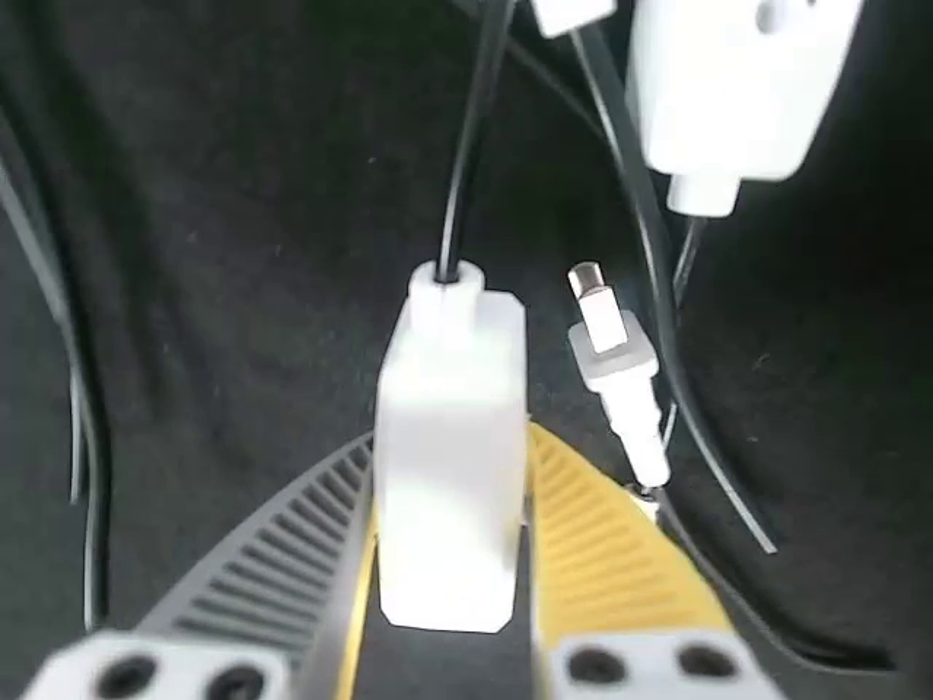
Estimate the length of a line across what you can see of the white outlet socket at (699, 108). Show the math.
Real size ≈ 3.1 cm
Endpoints: (630, 108), (825, 108)
Size in pixels = 825 − 630 = 195 px
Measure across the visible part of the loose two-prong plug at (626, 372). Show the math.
Real size ≈ 1.4 cm
Endpoints: (591, 390), (656, 357)
Size in pixels = √((656 − 591)² + (390 − 357)²) = 73 px
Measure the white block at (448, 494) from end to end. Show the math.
Real size ≈ 5.8 cm
Endpoints: (444, 629), (455, 284)
Size in pixels = √((455 − 444)² + (629 − 284)²) = 345 px
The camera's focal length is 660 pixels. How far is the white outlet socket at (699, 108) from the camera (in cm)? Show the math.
Distance from the camera = focal length × real size ÷ size in pixels = 660 × 3.1 ÷ 195 = 10.5 cm
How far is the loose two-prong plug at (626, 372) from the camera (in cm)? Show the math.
Distance from the camera = focal length × real size ÷ size in pixels = 660 × 1.4 ÷ 73 = 12.7 cm
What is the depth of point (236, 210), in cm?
12.9
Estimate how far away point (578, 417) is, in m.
0.155
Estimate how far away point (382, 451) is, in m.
0.103
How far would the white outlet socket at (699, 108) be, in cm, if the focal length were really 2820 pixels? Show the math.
Distance from the camera = focal length × real size ÷ size in pixels = 2820 × 3.1 ÷ 195 = 44.8 cm
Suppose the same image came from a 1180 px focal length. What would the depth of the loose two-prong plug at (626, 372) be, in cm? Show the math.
Distance from the camera = focal length × real size ÷ size in pixels = 1180 × 1.4 ÷ 73 = 22.6 cm
